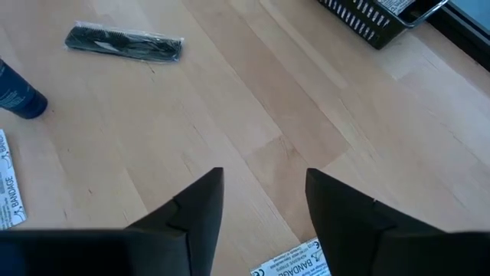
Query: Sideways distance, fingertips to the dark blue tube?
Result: Left by 20.7 cm
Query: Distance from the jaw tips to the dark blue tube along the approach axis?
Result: Approximately 12.1 cm
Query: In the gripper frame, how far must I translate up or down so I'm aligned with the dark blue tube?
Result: Up by 0.8 cm
